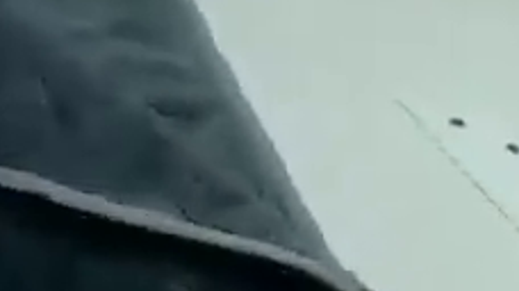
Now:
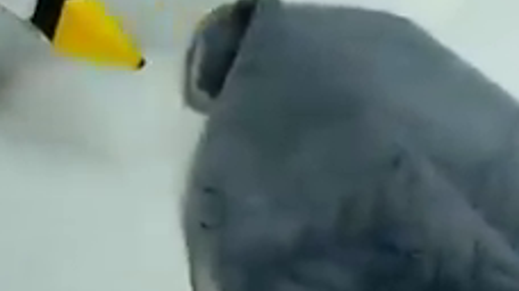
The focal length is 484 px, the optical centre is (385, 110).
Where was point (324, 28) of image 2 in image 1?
out of view
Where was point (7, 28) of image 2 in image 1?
out of view
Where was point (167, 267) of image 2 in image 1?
out of view
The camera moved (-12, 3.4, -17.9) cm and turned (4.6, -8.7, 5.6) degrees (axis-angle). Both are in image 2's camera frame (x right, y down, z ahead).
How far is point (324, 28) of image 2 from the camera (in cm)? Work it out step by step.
Same point in image 1: out of view, so can't triangulate
Depth by eye ≈ 40.9 cm
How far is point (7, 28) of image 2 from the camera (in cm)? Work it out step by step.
Same point in image 1: out of view, so can't triangulate
Depth by eye ≈ 32.3 cm
